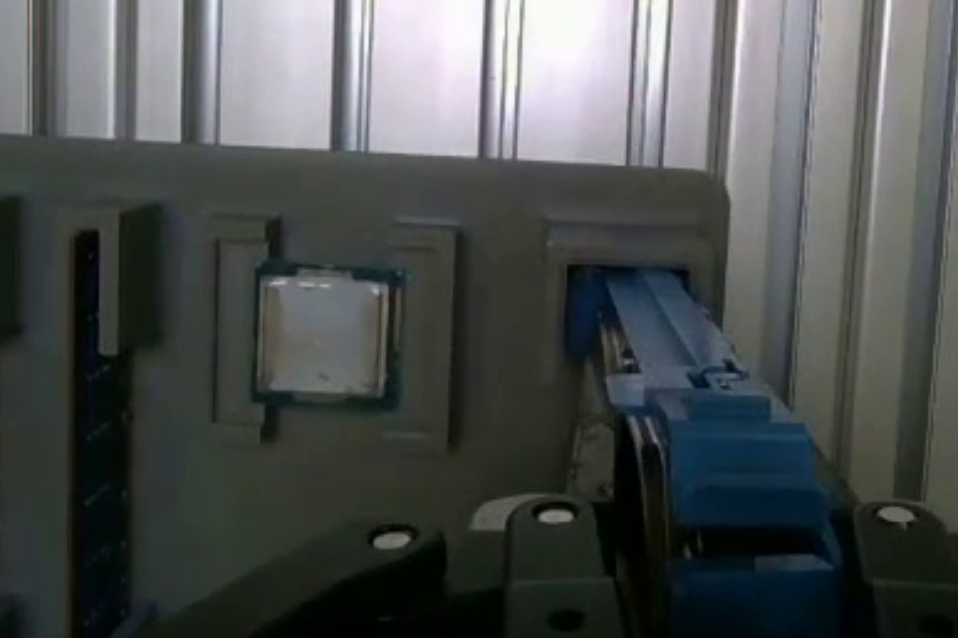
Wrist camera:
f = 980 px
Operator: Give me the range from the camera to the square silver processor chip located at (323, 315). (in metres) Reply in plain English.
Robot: The distance between the lens and the square silver processor chip located at (323, 315) is 0.242 m.
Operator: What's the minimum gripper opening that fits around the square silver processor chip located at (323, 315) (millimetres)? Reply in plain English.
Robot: For the square silver processor chip located at (323, 315), the width is 32 mm.
